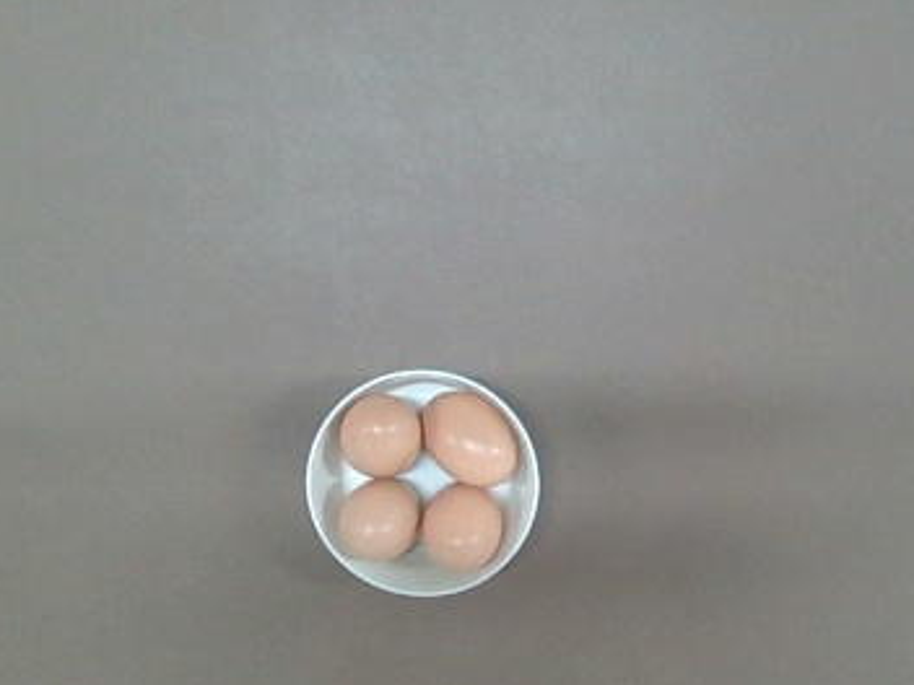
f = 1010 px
- For the sentence 'the brown egg at pixel (x=468, y=437) is ___ than the bowl at pixel (x=411, y=574)', which word would give a correct statement, bigger or smaller?
- Smaller
- With the brown egg at pixel (x=468, y=437) in the right hand and the bowl at pixel (x=411, y=574) in the left, each pinched across its width, which hand has the smaller gap between its fingers, left arm or right arm?
- Right arm
